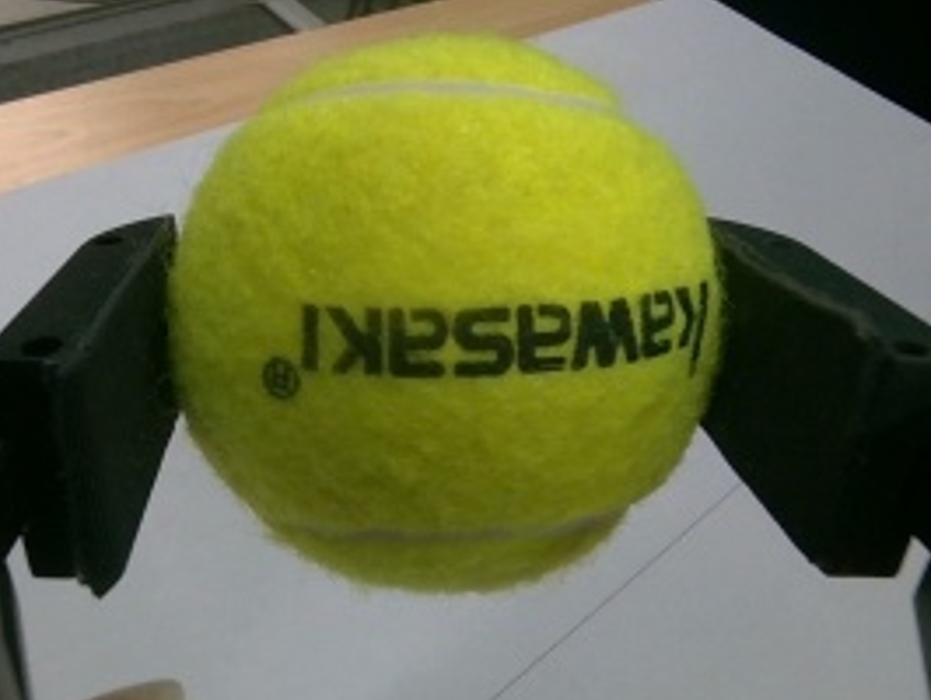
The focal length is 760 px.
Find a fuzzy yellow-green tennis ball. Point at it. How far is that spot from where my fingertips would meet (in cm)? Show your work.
Where the fingertips would meet: pixel (418, 303), depth ≈ 10.8 cm
Fuzzy yellow-green tennis ball: pixel (442, 288), depth ≈ 6.2 cm
Ahead = object depth - fingertip depth = 6.2 - 10.8 = -4.6 cm
Right of the fingertips ≈ 0.0 cm
Down from the fingertips ≈ 0.1 cm
Distance = sqrt(ahead^2 + right^2 + down^2) = sqrt((-4.6)^2 + 0.0^2 + 0.1^2) = 4.6 cm
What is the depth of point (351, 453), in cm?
6.6
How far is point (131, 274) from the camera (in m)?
0.08
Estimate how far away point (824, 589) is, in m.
0.28
